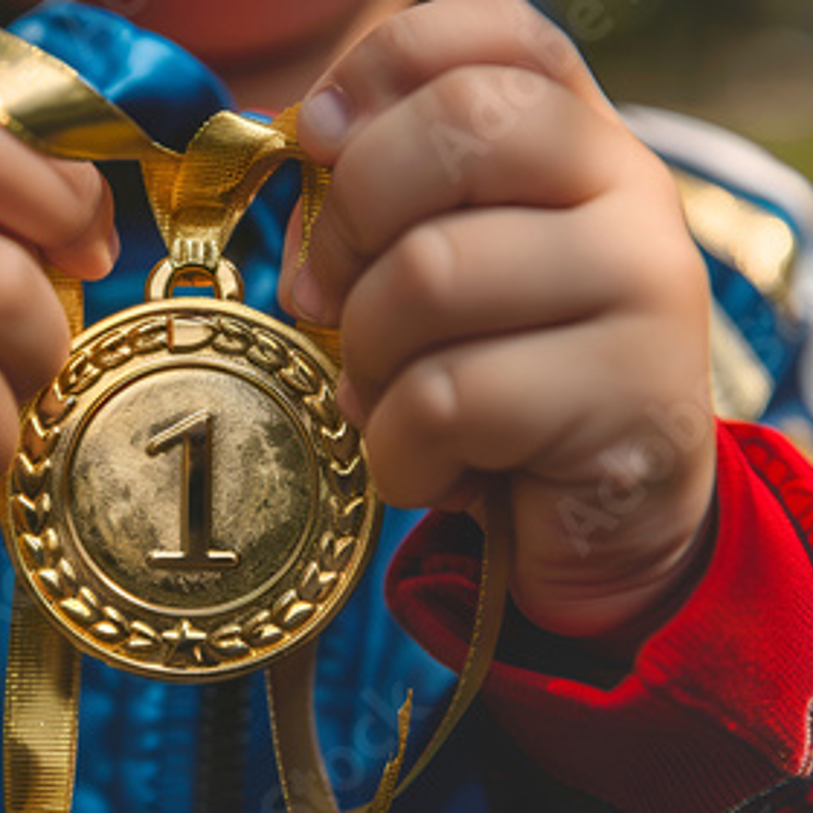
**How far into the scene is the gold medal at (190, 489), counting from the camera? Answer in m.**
0.24 meters.

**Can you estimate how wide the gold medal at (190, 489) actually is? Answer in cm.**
I'd estimate 5 centimeters.

